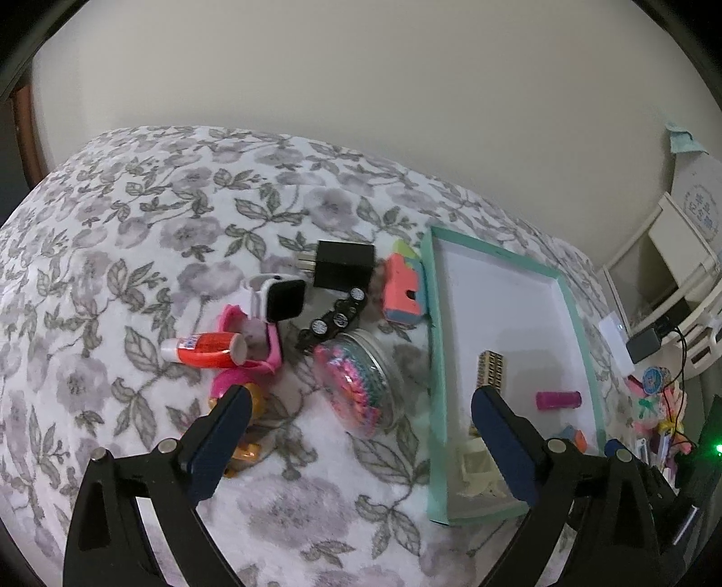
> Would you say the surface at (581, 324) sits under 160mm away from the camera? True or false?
False
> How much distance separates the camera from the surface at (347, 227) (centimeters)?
It's about 31.1cm away.
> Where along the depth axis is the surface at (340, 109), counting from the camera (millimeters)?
Maybe 392mm.
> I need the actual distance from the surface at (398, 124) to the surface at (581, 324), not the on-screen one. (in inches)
Roughly 16.7in.
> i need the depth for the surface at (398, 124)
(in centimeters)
Estimated at 39.7cm.
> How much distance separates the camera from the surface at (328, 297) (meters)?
Maybe 0.254m.
